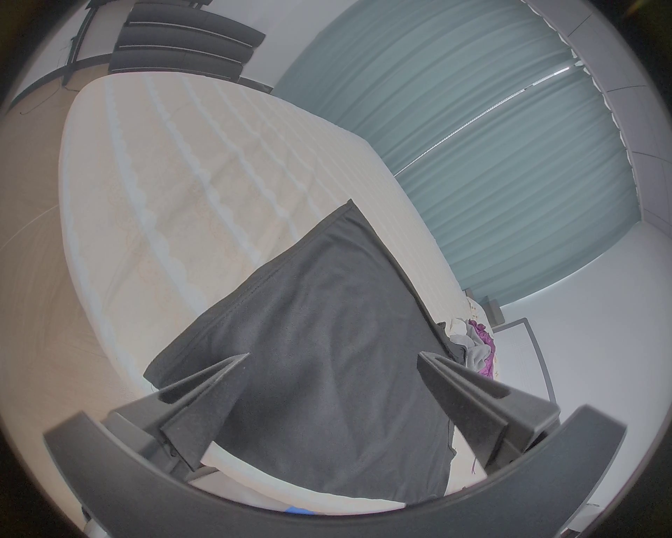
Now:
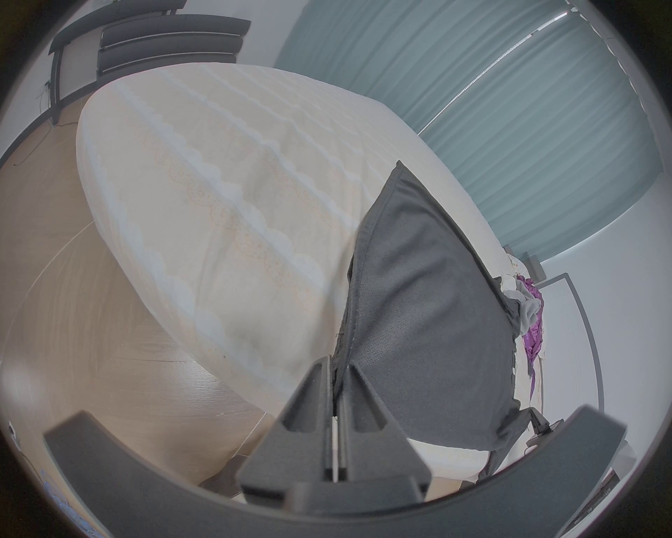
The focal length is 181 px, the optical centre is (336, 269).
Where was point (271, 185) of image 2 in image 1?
[186, 215]
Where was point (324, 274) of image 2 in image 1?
[209, 307]
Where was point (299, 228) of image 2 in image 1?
[198, 260]
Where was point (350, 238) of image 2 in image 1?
[250, 275]
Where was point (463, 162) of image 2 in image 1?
[434, 206]
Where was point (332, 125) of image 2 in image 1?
[286, 157]
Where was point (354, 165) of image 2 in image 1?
[290, 200]
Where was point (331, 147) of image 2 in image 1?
[271, 180]
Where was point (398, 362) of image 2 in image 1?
[270, 404]
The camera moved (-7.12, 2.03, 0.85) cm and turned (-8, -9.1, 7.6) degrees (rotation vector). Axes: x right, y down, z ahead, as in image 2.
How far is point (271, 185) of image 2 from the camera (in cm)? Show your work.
In image 1: (186, 215)
Lens distortion: too large to triangulate
Estimated depth: about 14.8 cm
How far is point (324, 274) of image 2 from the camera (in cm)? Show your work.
In image 1: (209, 307)
Lens distortion: too large to triangulate
Estimated depth: about 14.3 cm
